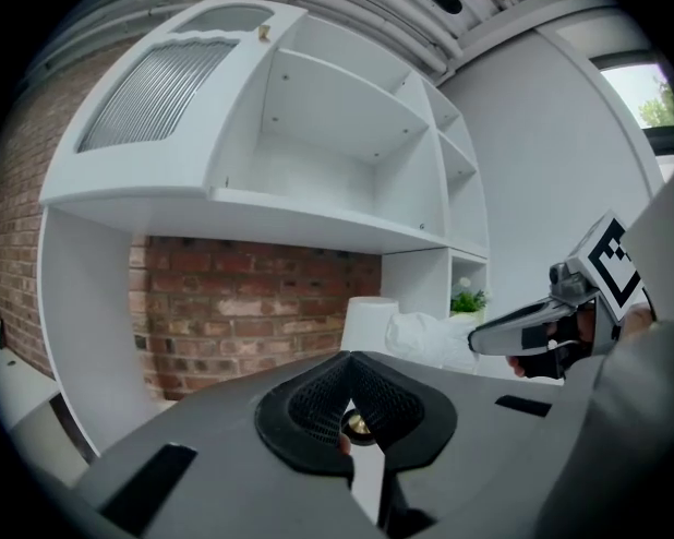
What's the distance to point (425, 189) from the camera position? A rough figure will do. Say it as you would aloud. thirty-four centimetres
What's the distance to point (373, 180) from the camera position? A rough figure will do. Say it as you would aloud. fifty-two centimetres
What's the distance to point (442, 220) from the camera position? A rough figure will do. Say it as you would aloud. thirty-one centimetres
What's the distance to point (377, 405) from the camera position? A rough figure will do. Say it as you would aloud. seven centimetres
What's the distance to point (393, 416) from the camera position? A rough figure will do. Say it as you would aloud. six centimetres
